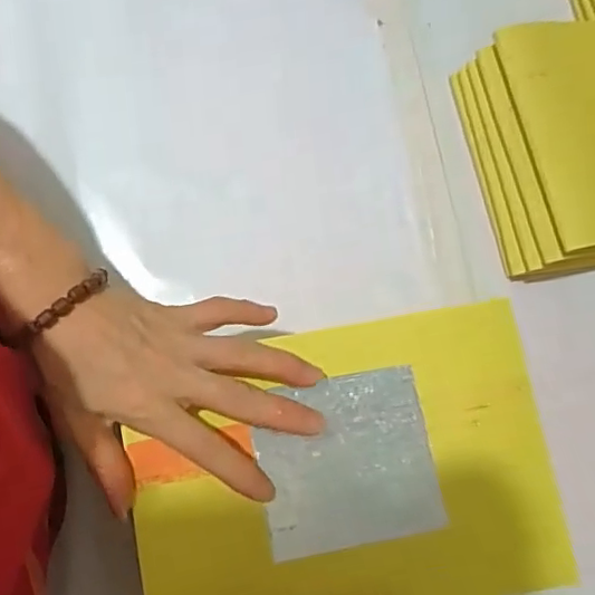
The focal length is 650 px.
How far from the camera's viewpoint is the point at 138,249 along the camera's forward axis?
52.1 cm

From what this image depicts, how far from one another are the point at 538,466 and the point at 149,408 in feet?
0.71

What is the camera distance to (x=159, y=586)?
0.34 meters

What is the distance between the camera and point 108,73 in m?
0.52

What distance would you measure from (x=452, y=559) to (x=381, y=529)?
0.133ft

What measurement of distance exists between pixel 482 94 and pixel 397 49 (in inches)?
3.25

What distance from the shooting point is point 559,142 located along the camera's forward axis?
1.475 ft

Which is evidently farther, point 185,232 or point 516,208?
point 185,232

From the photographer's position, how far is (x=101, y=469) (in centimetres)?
32.1

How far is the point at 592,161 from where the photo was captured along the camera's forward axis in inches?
17.68

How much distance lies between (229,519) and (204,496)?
0.058ft

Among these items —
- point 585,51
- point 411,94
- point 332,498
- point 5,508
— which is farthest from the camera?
point 411,94

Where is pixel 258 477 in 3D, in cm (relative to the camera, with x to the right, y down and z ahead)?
(-2.1, 8.9, 32.6)

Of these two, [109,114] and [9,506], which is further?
[109,114]

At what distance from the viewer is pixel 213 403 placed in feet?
1.07

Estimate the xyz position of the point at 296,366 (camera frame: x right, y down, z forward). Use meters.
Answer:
(-0.002, 0.036, 0.349)

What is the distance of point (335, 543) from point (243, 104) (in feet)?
1.11

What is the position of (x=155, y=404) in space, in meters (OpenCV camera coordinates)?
(-0.071, 0.053, 0.317)

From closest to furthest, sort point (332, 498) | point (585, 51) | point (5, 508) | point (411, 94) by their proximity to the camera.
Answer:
1. point (5, 508)
2. point (332, 498)
3. point (585, 51)
4. point (411, 94)

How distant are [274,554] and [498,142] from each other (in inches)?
12.12

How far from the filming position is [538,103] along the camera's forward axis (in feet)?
1.49

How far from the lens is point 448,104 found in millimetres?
520

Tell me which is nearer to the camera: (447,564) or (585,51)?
(447,564)
